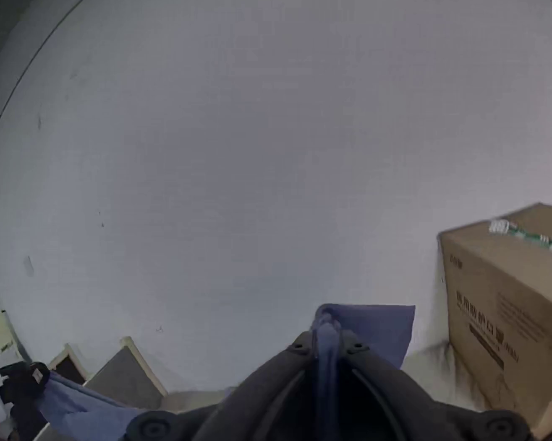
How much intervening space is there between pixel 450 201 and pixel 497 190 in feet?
0.704

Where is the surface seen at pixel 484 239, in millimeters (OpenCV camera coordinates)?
(617, 50, 522)

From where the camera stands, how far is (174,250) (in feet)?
2.930

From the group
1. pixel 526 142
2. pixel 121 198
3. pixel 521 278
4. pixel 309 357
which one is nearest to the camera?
pixel 309 357

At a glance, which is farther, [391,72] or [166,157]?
[166,157]

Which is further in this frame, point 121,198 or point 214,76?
point 121,198

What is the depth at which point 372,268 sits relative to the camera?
75.8 centimetres

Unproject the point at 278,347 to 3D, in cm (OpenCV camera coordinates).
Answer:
(-0.9, 51.0, 87.9)

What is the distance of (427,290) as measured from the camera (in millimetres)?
732

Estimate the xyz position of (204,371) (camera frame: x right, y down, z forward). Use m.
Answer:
(-0.381, 0.710, 0.984)

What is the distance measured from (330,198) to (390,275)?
13.57 inches

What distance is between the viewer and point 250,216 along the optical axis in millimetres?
807

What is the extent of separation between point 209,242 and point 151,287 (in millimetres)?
388

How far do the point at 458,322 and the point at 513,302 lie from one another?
0.400 meters

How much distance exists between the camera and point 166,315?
0.963 metres

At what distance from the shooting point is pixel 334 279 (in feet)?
2.591

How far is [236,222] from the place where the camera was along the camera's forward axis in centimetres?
82.2

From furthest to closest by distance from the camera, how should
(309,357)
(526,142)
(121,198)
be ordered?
(121,198), (526,142), (309,357)

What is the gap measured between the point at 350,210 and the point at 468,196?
1.431 feet

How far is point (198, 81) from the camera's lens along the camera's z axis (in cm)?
75.5

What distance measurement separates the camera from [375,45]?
2.010ft

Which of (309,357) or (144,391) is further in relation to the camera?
(144,391)
